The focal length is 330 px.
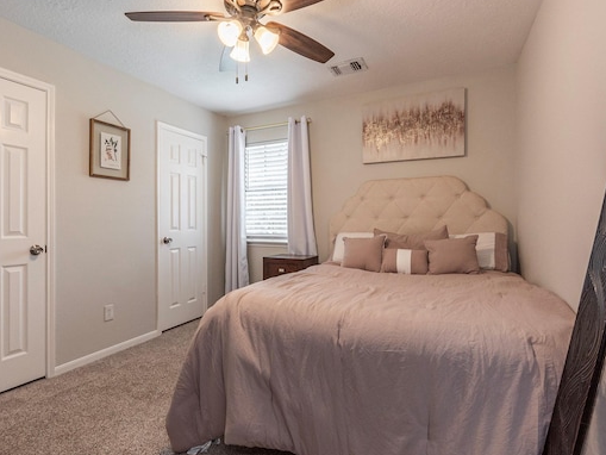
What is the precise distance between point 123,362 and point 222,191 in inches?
90.3

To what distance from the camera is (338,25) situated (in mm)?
2324

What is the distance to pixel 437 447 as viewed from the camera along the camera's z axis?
4.09ft

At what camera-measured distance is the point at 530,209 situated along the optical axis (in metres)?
2.55

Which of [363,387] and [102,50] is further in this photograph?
[102,50]

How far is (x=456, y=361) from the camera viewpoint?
1232mm

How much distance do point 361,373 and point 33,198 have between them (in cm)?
249

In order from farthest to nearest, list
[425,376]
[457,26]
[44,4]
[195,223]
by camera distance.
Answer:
[195,223] → [457,26] → [44,4] → [425,376]

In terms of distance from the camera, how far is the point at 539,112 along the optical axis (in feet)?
7.35

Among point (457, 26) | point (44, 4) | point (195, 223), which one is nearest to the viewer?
point (44, 4)

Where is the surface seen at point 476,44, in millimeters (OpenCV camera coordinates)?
(1334, -1419, 2687)

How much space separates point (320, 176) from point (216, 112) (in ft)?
5.20

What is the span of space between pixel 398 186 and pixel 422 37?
1.35 m

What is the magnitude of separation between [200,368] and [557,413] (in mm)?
1391

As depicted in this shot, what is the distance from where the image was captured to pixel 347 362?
1378 mm

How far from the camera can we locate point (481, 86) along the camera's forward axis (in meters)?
3.19

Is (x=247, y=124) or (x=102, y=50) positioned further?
(x=247, y=124)

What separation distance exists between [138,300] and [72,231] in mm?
931

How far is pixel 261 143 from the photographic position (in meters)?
4.16

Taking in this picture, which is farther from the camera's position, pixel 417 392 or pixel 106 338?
pixel 106 338

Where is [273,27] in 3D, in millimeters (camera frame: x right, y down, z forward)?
(-173, -1127, 1852)

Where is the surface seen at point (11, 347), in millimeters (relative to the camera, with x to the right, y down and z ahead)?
(-2020, 828, 2145)

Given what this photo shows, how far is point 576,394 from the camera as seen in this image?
984mm
